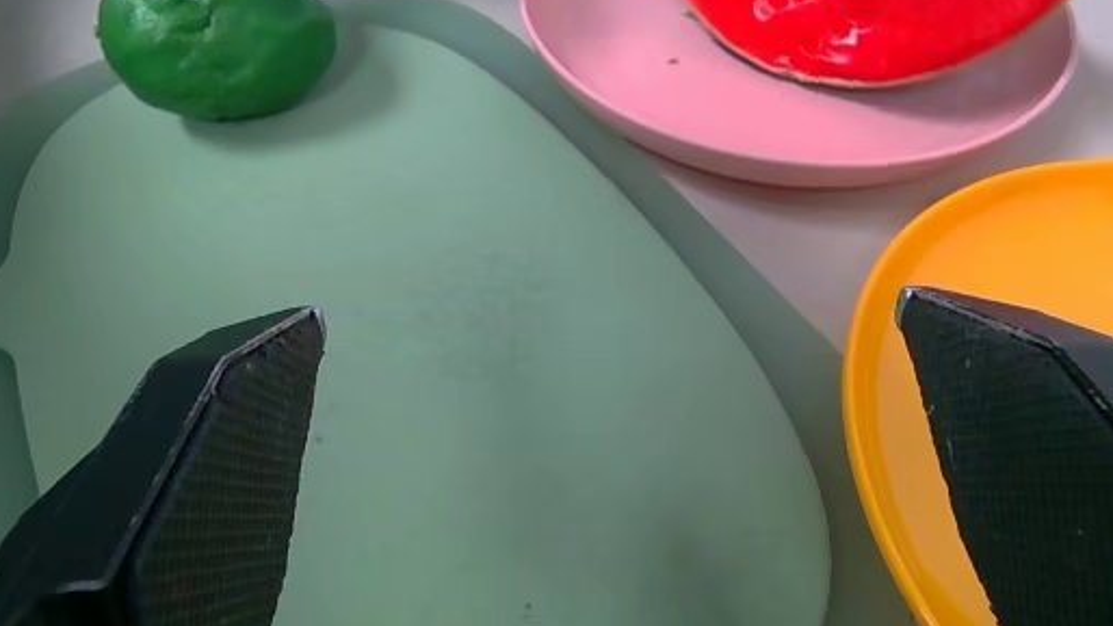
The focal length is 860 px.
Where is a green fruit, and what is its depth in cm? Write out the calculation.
Location: (211, 33)
Edges: (98, 31), (333, 43)
Size in the image = √((333 - 98)² + (43 - 31)²) = 235 px
True size ≈ 7.0 cm
Distance = focal length · true size / size in the image = 860 · 7.0 / 235 = 25.6 cm
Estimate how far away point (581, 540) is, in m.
0.19
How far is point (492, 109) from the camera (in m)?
0.29
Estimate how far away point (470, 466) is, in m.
0.20
